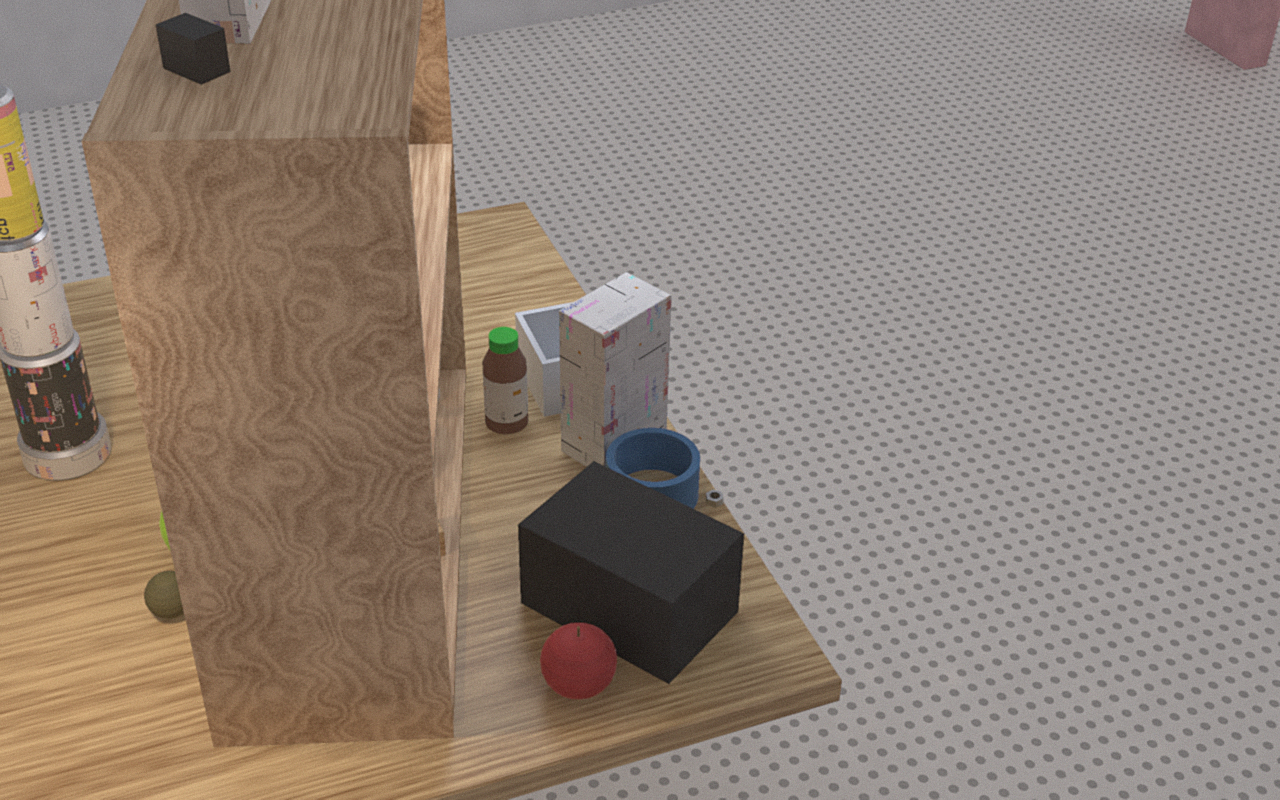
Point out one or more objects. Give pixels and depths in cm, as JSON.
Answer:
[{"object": "can", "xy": [32, 298], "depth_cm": 143.6}, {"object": "box", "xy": [631, 568], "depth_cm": 133.1}]

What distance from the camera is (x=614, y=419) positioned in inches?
60.85

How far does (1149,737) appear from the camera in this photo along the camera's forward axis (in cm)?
233.4

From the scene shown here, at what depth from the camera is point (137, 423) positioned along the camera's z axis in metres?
1.632

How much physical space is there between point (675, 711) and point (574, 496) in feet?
0.691

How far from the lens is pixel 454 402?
5.425 ft

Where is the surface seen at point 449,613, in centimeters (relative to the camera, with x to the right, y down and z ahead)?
(-17.0, 19.0, 140.6)

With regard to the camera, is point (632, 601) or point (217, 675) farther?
point (632, 601)

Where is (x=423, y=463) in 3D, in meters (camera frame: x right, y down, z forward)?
(-0.155, 0.045, 1.128)

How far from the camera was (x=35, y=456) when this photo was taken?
1537mm

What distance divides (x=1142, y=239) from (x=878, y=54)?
3.425 feet

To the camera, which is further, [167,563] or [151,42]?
[167,563]

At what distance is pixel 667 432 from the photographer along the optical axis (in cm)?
155.9

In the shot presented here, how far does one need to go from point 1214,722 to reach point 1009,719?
308 mm

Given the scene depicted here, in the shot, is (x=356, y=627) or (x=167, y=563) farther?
(x=167, y=563)

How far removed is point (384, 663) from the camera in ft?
4.092

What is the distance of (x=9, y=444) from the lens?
63.02 inches

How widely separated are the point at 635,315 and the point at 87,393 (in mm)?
537
